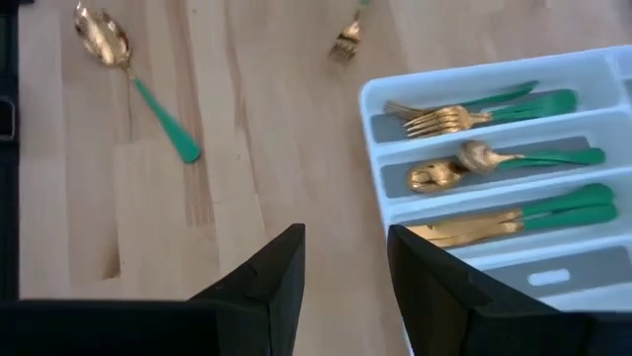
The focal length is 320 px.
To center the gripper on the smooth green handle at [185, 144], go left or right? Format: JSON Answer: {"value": "left"}
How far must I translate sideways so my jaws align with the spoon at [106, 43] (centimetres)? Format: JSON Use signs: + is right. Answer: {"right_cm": -23}
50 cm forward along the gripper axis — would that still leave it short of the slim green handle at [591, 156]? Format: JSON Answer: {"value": false}
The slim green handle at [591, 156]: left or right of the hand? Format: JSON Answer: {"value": "right"}
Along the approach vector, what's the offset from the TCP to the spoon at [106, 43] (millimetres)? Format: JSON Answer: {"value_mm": 268}
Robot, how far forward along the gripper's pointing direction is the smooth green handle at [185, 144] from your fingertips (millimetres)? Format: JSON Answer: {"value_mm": 223}
